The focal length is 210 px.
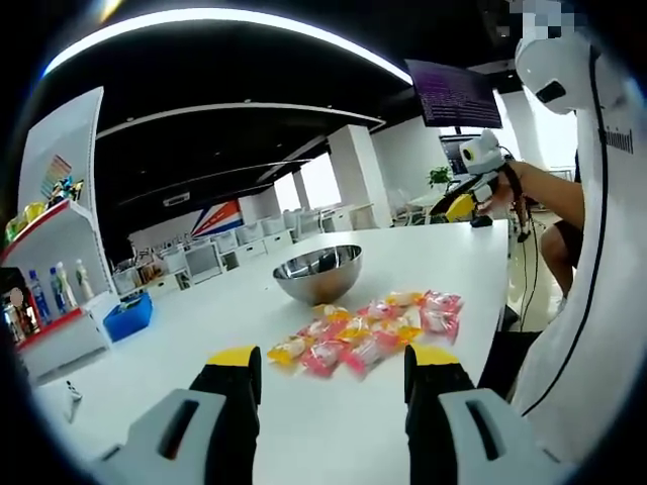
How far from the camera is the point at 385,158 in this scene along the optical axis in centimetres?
490.7

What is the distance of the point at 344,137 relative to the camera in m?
4.229

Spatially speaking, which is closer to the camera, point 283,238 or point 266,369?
point 266,369

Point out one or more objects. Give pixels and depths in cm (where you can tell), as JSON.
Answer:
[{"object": "round shiny metal bowl", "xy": [317, 273]}, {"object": "white table", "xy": [303, 425], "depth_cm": 16.1}]

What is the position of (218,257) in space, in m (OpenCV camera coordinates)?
(-1.278, 0.126, 2.183)

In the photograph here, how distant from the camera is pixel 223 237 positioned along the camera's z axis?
7.386ft

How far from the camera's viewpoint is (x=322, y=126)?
13.485 feet

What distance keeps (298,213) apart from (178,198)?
428.7 centimetres

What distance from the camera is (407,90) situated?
10.003 ft

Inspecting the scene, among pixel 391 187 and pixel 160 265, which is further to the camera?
pixel 391 187

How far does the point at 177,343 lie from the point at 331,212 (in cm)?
313.5

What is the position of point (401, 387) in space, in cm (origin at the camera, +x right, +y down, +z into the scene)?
(7.6, 15.3, 18.5)

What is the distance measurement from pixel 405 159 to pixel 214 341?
5170 mm

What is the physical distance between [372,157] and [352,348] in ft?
15.624

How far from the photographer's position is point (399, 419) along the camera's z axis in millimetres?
144

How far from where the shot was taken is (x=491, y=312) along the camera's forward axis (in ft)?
0.780

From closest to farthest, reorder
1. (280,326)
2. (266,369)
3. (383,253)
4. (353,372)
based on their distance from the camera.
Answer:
(353,372)
(266,369)
(280,326)
(383,253)

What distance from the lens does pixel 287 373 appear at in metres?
0.254
